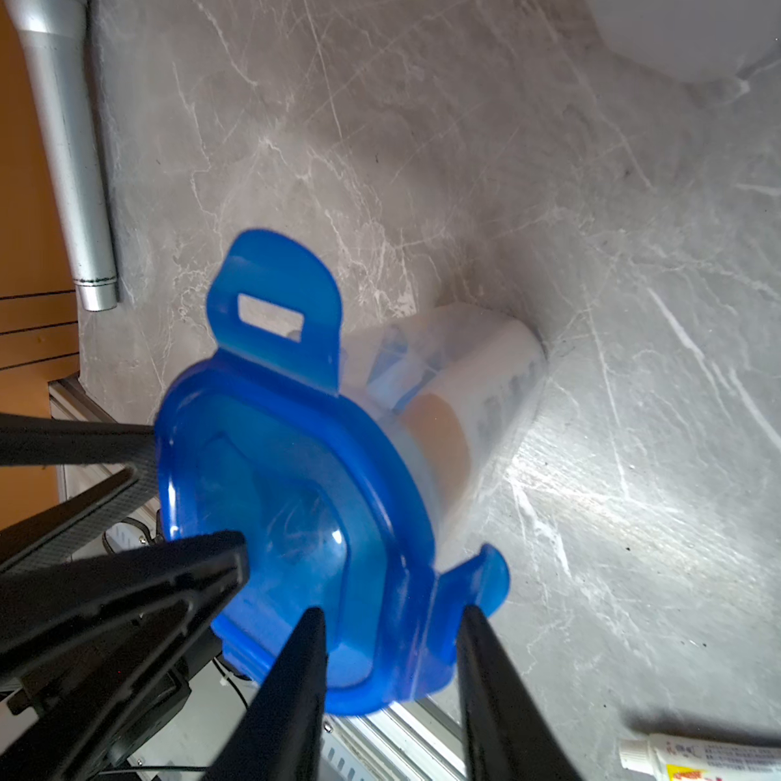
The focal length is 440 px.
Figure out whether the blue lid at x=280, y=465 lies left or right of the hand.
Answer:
left
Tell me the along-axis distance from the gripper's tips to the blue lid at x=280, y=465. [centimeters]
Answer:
1.1
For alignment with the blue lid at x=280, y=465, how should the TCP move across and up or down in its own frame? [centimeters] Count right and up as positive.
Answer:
-2.3, 3.3
